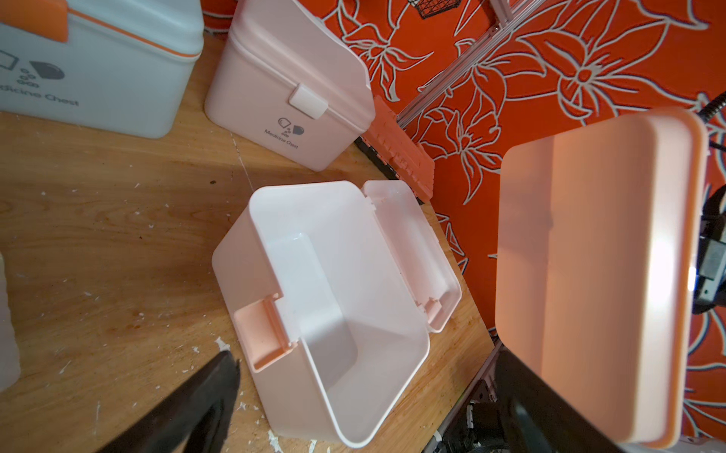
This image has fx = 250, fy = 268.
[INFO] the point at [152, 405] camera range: 215 mm.
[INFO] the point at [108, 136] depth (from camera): 277 mm.
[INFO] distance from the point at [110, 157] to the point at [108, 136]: 26 mm.
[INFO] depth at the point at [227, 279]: 266 mm.
